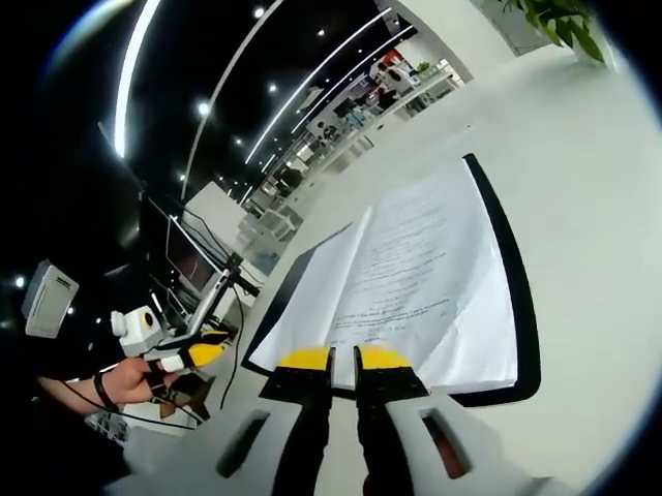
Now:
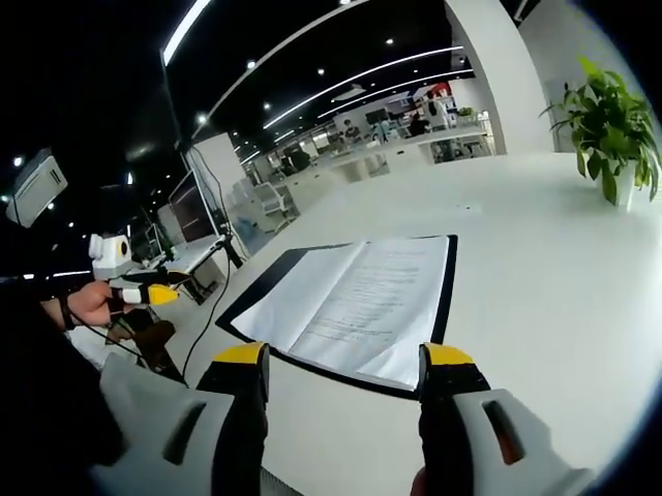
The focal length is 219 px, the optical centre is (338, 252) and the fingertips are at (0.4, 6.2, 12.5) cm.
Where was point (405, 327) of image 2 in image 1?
[465, 283]
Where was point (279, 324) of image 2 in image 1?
[298, 343]
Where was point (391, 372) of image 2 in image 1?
[468, 367]
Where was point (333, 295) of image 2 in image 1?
[350, 282]
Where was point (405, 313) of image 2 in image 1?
[455, 262]
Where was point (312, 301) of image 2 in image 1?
[329, 300]
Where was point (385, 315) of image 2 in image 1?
[426, 280]
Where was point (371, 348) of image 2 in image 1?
[423, 337]
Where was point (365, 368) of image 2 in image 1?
[425, 373]
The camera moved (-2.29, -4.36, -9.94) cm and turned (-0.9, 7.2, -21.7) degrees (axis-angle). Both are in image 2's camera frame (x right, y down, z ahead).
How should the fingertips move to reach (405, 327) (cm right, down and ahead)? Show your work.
In image 1: (465, 283)
Lens distortion: too large to triangulate
Depth: about 24.6 cm
Right of the camera: about 8.1 cm
Down from the camera: about 9.1 cm
Offset = (right, down, depth) - fingertips = (8.1, 9.1, 24.6) - (0.4, 6.2, 12.5) = (7.7, 2.9, 12.1) cm
Between the fingers? no
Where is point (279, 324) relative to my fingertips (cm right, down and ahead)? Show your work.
In image 1: (298, 343)
Lens distortion: small
With the camera's turn undone = (298, 343) rotated by (0.9, -7.2, 21.7) degrees = (238, 316)
Parallax in x = 238 - 279 = -41 px
Pixels from centre = 238 - 338 = -100 px
Depth = (focal length * move right - pixels from centre * move ahead) / parallax = (219 * (-2.29) - (-100) * (-9.94)) / (-41) = (-501.51 - 994) / (-41) = -1495.51 / (-41) = 36.5 cm
Right of the camera: about -10.6 cm
Down from the camera: about 12.9 cm
Offset = (right, down, depth) - fingertips = (-10.6, 12.9, 36.5) - (0.4, 6.2, 12.5) = (-11.0, 6.7, 24.0) cm
Between the fingers? no
